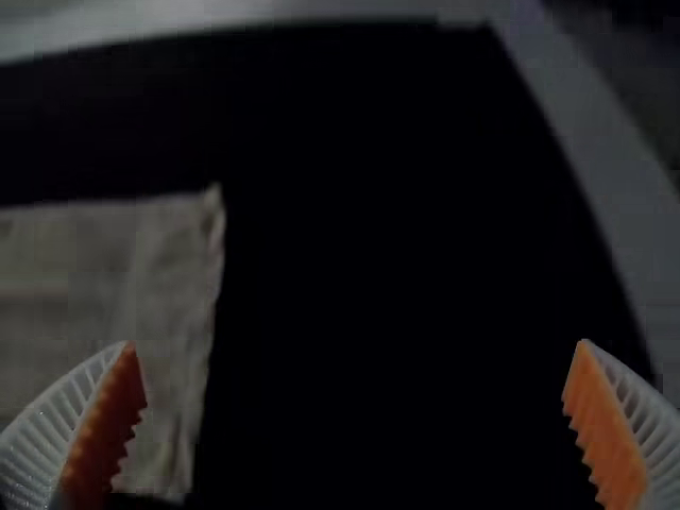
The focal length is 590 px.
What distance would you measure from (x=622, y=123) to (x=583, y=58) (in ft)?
0.553

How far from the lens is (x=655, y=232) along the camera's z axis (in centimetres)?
46.1

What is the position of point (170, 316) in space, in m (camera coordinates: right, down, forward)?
(-0.126, 0.034, 0.401)

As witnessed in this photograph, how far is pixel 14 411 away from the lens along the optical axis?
1.111 ft

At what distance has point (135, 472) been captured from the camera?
322 millimetres

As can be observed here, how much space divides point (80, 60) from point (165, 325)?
0.542 meters

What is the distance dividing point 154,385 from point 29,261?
0.607 ft

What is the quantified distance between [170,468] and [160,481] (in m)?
0.011

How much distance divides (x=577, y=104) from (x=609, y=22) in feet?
8.096

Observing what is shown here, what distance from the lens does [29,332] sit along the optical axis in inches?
15.26

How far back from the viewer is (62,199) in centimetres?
50.0

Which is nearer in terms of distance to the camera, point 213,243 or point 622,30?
point 213,243

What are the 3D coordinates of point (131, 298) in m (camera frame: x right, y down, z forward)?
(-0.162, 0.023, 0.412)

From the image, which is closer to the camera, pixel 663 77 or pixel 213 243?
pixel 213 243

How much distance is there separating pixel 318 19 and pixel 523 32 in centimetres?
29.6

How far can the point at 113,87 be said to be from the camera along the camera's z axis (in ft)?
2.127

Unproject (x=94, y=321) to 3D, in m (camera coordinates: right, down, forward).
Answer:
(-0.189, 0.040, 0.397)

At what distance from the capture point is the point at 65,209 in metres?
0.483

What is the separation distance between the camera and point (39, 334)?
1.270 ft

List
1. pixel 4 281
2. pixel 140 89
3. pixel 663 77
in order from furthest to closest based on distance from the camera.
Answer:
pixel 663 77
pixel 140 89
pixel 4 281

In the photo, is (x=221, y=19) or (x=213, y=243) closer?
(x=213, y=243)

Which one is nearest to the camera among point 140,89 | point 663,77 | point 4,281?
point 4,281

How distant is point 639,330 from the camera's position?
385 millimetres
